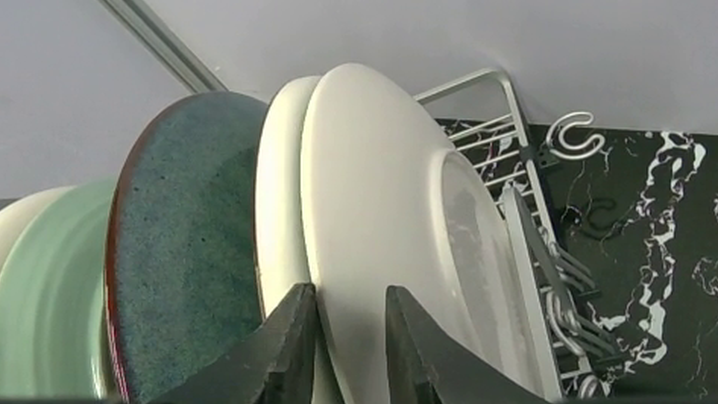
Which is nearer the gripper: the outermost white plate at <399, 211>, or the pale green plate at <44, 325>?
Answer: the outermost white plate
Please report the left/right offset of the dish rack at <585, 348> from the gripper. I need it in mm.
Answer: 150 millimeters to the right
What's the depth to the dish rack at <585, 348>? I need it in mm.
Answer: 383 millimeters
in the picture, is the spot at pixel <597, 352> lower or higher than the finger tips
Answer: lower
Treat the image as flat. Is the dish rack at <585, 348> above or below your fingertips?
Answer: below
